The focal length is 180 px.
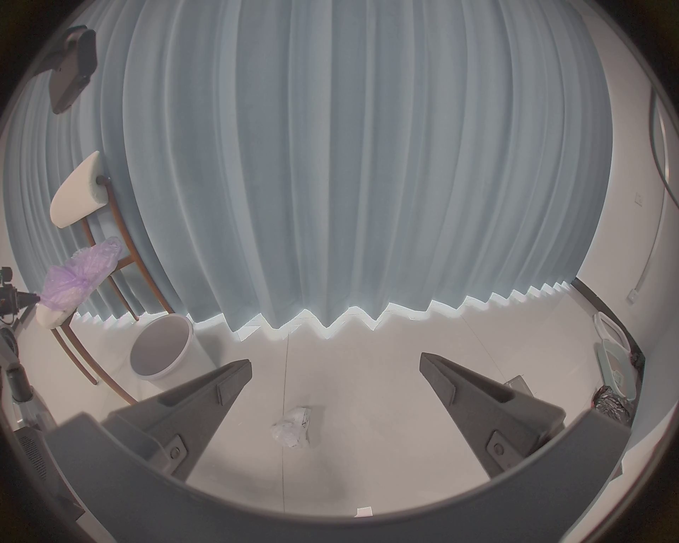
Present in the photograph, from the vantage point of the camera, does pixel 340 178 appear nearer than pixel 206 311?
Yes

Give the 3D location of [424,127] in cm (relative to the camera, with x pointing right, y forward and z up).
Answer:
(21.8, 36.5, 36.6)

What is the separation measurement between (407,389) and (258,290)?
1.967ft

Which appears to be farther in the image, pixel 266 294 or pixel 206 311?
pixel 206 311

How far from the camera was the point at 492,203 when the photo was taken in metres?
0.492

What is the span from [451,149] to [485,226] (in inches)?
12.30

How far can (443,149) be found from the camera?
1.309 feet

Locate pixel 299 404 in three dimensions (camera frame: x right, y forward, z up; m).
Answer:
(-0.121, 0.477, -0.399)

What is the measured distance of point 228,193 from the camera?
1.553ft

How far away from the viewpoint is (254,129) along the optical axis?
1.133 feet

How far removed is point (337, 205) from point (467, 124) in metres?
0.443

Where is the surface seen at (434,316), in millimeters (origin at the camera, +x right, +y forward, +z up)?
(422, 746, -194)

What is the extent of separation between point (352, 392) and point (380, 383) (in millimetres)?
97

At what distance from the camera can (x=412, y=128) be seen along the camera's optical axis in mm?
363

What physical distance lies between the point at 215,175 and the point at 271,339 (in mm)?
600

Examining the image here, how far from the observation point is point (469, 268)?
25.39 inches

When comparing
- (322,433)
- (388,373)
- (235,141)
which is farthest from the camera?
(388,373)

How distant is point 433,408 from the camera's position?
44.3 cm

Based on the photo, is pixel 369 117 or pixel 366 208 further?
pixel 366 208

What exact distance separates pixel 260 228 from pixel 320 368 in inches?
19.08

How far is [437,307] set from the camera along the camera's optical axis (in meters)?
0.788

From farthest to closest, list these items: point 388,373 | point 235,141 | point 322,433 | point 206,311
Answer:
point 206,311 > point 388,373 > point 322,433 > point 235,141

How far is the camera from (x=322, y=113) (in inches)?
12.87
